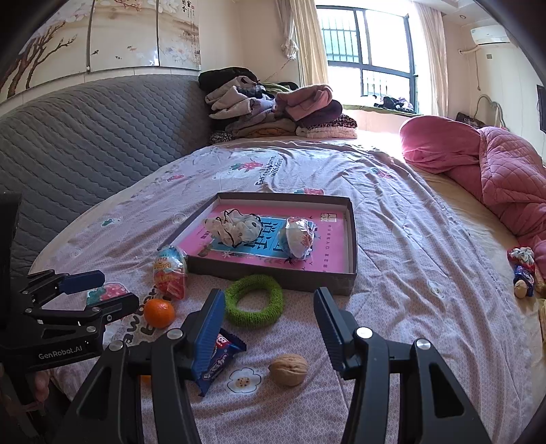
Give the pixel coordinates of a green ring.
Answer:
(254,301)

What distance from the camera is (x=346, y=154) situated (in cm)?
73.3

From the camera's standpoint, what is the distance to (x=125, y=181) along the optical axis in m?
0.74

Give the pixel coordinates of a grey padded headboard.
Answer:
(85, 137)

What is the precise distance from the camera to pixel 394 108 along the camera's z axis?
2.12 meters

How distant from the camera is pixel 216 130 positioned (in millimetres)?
1341

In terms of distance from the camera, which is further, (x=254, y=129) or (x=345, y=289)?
(x=254, y=129)

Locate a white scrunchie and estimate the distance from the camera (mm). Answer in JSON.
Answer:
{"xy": [235, 227], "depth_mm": 317}

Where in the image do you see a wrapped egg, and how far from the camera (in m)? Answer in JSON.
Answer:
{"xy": [299, 237], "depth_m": 0.284}

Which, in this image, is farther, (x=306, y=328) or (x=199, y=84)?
(x=199, y=84)

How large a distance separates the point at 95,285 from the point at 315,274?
0.843 feet

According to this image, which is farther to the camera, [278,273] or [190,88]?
[190,88]

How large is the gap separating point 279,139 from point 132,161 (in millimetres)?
823

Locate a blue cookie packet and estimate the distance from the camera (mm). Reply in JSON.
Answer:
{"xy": [218, 359], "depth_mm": 168}

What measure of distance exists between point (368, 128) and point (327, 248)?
2.79 m

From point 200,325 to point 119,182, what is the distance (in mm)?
927

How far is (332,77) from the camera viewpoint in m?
2.43

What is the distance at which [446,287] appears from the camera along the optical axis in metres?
0.22

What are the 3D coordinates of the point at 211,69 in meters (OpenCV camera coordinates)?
(-0.601, -1.726, 1.548)

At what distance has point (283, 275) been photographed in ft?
0.84

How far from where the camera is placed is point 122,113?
0.66m

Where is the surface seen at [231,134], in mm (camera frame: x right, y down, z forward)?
(-273, -718, 1301)

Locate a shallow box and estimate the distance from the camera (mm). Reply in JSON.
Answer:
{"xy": [273, 275], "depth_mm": 260}
